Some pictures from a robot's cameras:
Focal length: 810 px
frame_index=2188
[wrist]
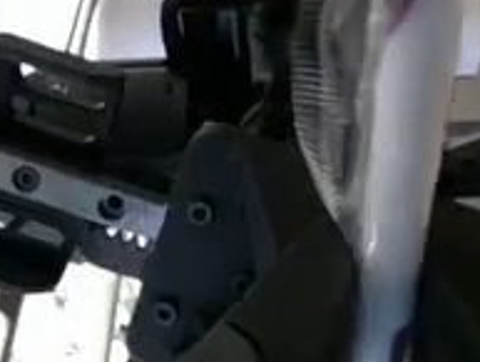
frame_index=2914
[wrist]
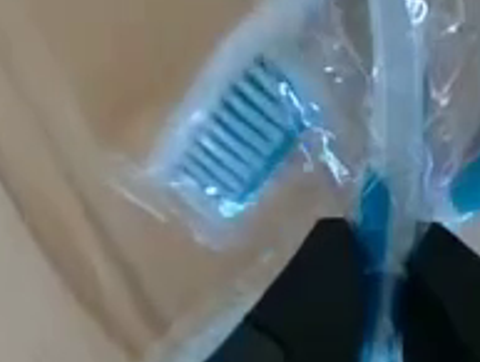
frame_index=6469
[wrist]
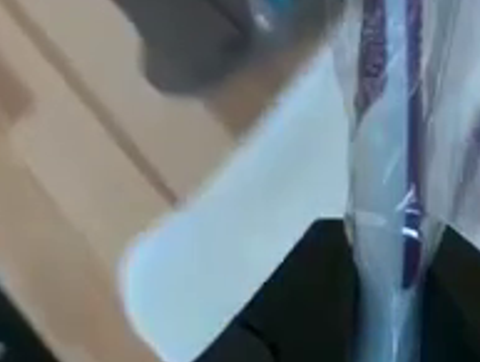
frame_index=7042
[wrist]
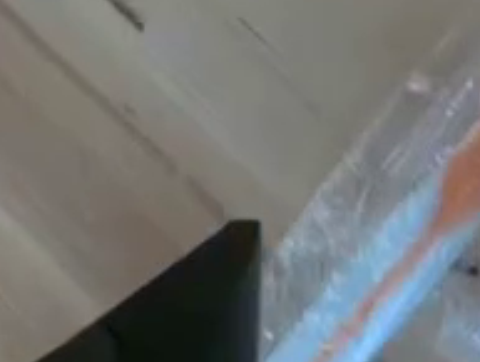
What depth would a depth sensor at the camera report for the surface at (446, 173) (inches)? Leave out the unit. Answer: 5.0
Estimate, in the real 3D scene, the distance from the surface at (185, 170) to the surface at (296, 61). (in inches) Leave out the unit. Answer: 1.2
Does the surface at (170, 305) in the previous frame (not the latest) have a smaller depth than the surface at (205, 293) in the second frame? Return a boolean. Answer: False
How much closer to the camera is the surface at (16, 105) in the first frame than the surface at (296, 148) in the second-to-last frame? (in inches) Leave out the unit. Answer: 4.8
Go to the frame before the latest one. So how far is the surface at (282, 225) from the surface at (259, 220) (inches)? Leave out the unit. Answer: 0.4
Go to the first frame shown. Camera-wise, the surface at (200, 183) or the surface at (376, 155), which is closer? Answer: surface at (376, 155)
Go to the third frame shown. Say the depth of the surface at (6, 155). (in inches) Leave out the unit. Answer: 15.1
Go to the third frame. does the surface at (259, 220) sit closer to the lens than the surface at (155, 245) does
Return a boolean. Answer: False
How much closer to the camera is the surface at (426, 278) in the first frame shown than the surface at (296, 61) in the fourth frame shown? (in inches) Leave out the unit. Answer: 1.6
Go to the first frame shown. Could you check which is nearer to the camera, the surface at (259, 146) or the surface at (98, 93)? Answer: surface at (259, 146)
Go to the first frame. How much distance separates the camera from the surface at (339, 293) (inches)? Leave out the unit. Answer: 3.2
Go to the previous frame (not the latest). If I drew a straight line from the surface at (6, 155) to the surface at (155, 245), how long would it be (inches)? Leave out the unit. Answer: 5.5
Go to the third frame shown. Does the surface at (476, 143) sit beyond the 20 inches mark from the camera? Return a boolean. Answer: False
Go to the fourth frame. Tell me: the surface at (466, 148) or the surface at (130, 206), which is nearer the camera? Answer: surface at (466, 148)
